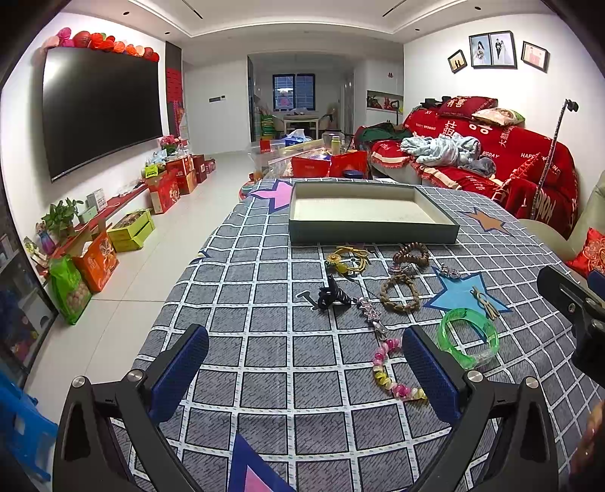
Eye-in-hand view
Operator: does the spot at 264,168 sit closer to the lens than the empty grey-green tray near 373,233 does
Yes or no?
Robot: no
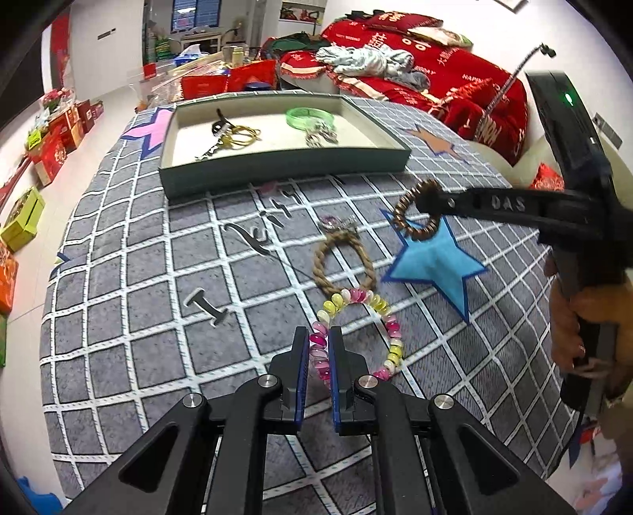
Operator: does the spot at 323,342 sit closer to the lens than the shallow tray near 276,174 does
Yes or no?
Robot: yes
